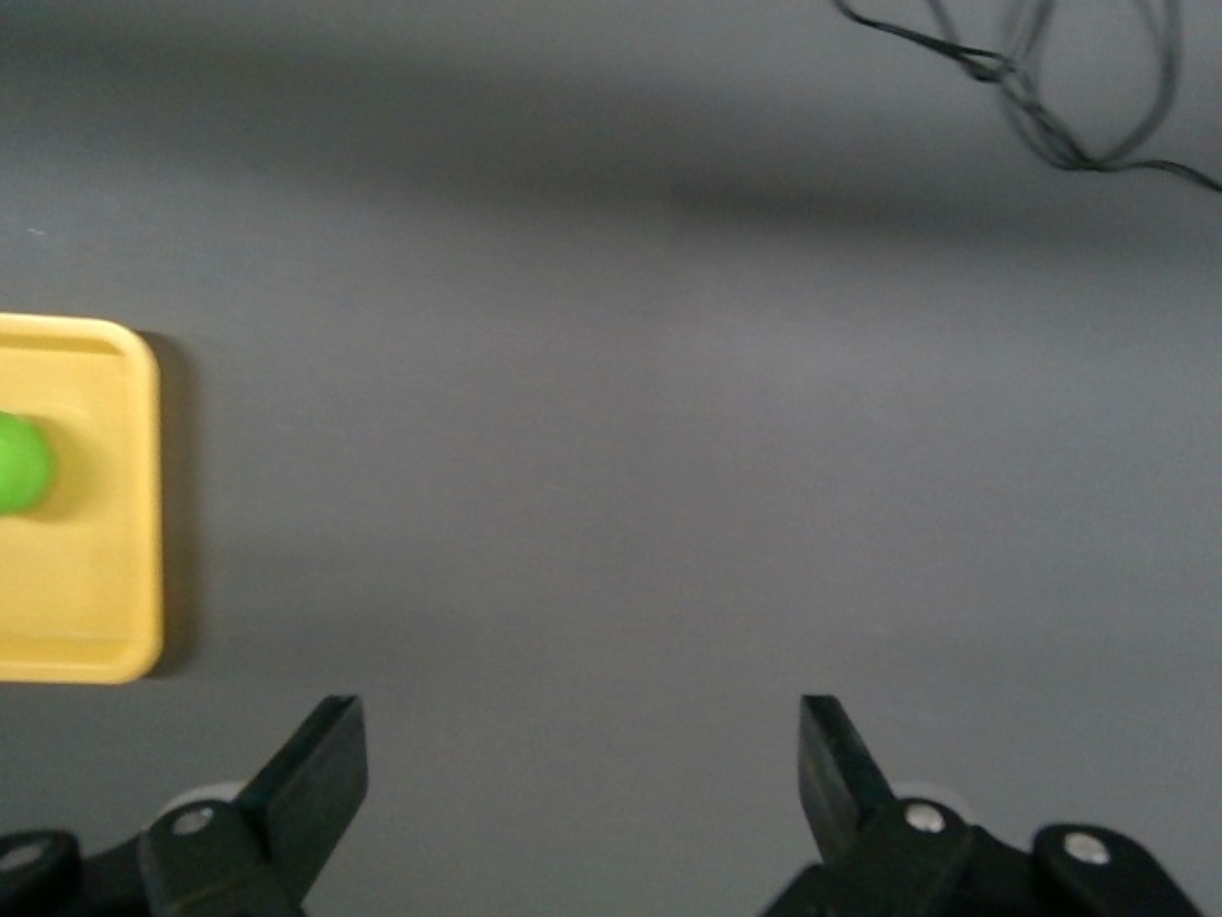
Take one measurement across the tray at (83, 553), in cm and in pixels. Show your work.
Actual size ≈ 26.1 cm
Edge pixels: (81, 319), (81, 681)
Size in the image = 681 − 319 = 362 px
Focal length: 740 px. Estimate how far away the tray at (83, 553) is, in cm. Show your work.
Depth = focal length × actual size ÷ size in the image = 740 × 26.1 ÷ 362 = 53.4 cm
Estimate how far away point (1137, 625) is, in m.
0.62
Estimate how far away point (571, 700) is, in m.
0.59
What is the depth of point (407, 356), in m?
0.55
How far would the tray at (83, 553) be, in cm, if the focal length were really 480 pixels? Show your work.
Depth = focal length × actual size ÷ size in the image = 480 × 26.1 ÷ 362 = 34.6 cm
